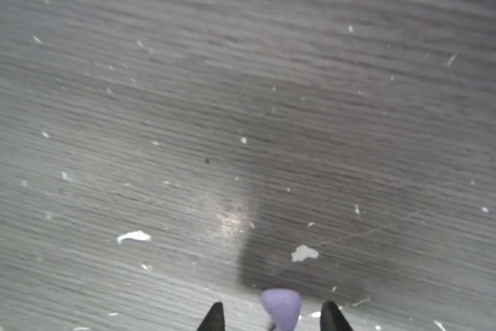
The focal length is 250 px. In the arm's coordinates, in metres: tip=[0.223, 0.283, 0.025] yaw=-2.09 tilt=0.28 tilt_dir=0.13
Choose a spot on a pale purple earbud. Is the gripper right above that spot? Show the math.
Pale purple earbud: at (281, 302)
Where the gripper would land: (276, 293)
Offset right in the image ≈ 0.002 m
Offset up in the image ≈ -0.003 m
Image right, in the arm's axes = (cos(yaw), sin(yaw)) = (cos(-2.09), sin(-2.09)) = (-0.496, -0.868)
Image up, in the arm's axes = (-sin(yaw), cos(yaw)) = (0.868, -0.496)
Move = offset right × image right + offset up × image up = 0.002 × (-0.496, -0.868) + (-0.003) × (0.868, -0.496) = (-0.004, 0.000) m
Target = tip + move = (0.223, 0.283) + (-0.004, 0.000) = (0.219, 0.283) m
Length of the move = √((-0.004)² + 0.000²) = 0.004 m
Lined up (within 0.02 m)? 0.004 < 0.02, so yes
